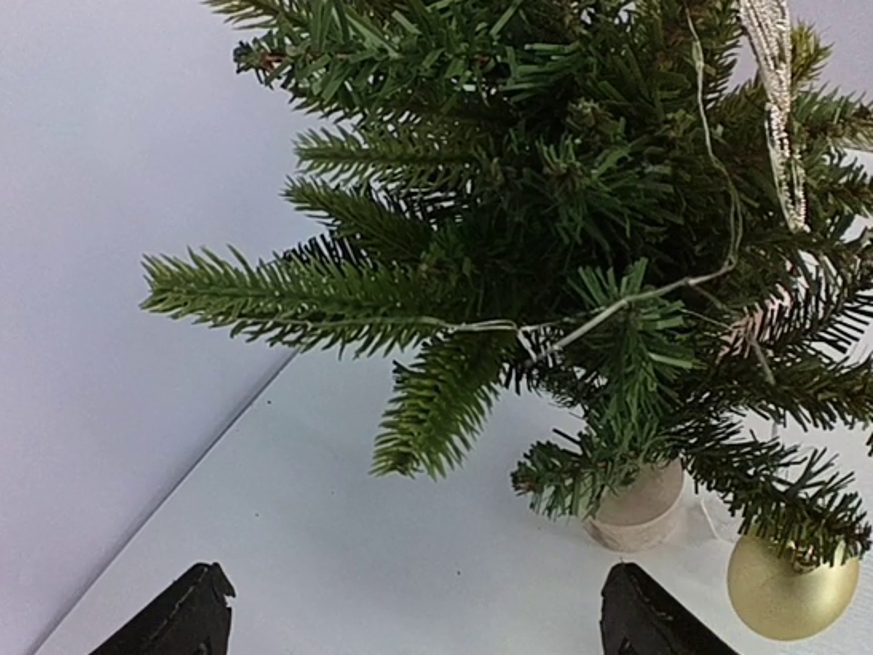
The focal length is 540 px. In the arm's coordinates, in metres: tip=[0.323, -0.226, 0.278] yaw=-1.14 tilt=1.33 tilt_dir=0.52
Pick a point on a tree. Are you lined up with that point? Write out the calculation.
Tree: pixel (538, 181)
Spot straight below the gripper: below the image
Gap right in the image ~ 0.041 m
Gap up in the image ~ 0.064 m
Image right, in the arm's axes = (cos(yaw), sin(yaw)) = (cos(-1.14), sin(-1.14)) = (0.418, -0.909)
Image up, in the arm's axes = (-sin(yaw), cos(yaw)) = (0.909, 0.418)
Move = gap right * image right + gap up * image up = 0.041 * (0.418, -0.909) + 0.064 * (0.909, 0.418) = (0.075, -0.011) m
New position = tip + move = (0.323, -0.226) + (0.075, -0.011) = (0.398, -0.237) m
Distance to move = sqrt(0.075**2 + (-0.011)**2) = 0.076 m
Lined up (within 0.02 m)? 0.076 >= 0.02, so no
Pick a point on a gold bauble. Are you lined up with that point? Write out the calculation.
Gold bauble: pixel (782, 601)
Spot straight below the gripper: below the image
Gap right in the image ~ 0.098 m
Gap up in the image ~ 0.009 m
Image right, in the arm's axes = (cos(yaw), sin(yaw)) = (cos(-1.14), sin(-1.14)) = (0.418, -0.909)
Image up, in the arm's axes = (-sin(yaw), cos(yaw)) = (0.909, 0.418)
Move = gap right * image right + gap up * image up = 0.098 * (0.418, -0.909) + 0.009 * (0.909, 0.418) = (0.049, -0.085) m
New position = tip + move = (0.323, -0.226) + (0.049, -0.085) = (0.372, -0.311) m
Distance to move = sqrt(0.049**2 + (-0.085)**2) = 0.098 m
Lined up (within 0.02 m)? 0.098 >= 0.02, so no
